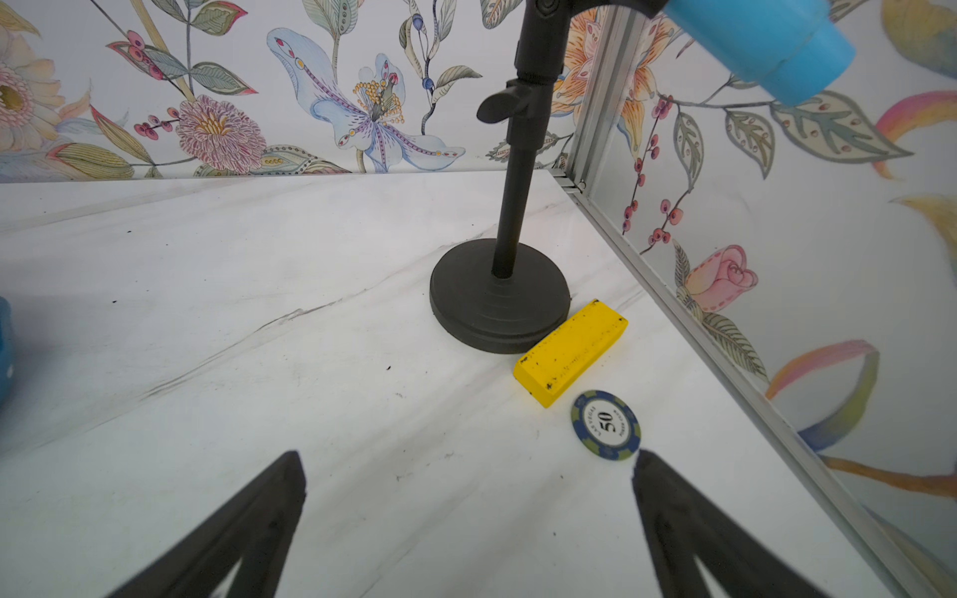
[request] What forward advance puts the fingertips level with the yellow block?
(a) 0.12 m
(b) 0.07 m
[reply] (a)
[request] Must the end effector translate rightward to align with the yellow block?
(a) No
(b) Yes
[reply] (b)
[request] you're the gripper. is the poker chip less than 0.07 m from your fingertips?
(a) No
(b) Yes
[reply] (a)
